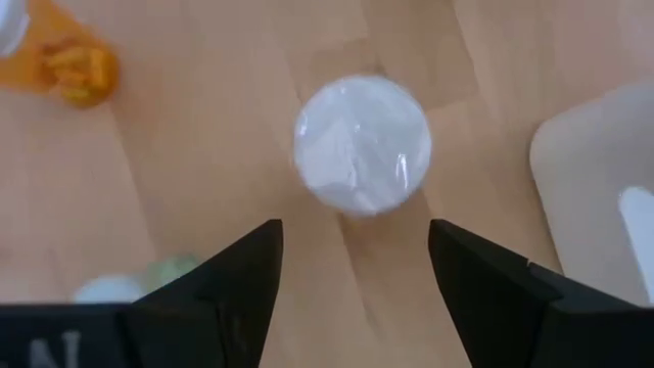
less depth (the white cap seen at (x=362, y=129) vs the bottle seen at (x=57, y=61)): the white cap
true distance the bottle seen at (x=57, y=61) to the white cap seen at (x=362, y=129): 5.2 inches
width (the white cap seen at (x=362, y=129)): 1.7 inches
